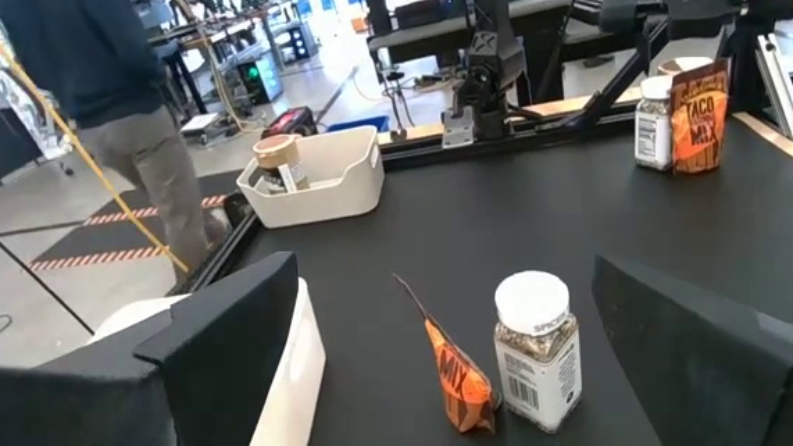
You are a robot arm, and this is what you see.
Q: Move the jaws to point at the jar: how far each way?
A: 6.9 centimetres to the right, then 12.2 centimetres down
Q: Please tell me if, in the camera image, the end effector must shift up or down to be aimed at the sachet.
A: Down
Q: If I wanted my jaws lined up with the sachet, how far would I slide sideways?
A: 2.3 centimetres to the right
